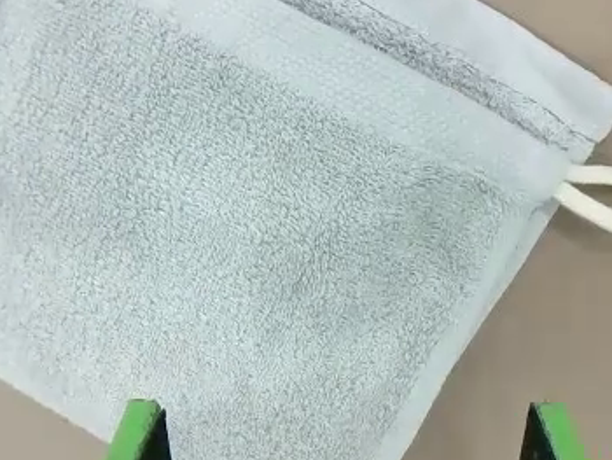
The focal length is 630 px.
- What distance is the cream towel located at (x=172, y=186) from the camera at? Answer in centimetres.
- Approximately 19.5 centimetres.
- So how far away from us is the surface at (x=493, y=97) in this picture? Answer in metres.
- I'd say 0.179 metres.
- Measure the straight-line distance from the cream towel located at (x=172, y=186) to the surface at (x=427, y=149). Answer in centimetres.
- Approximately 7.9 centimetres.
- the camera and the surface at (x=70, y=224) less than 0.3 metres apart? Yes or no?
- Yes.
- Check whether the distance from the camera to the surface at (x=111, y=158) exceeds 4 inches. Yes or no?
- Yes.
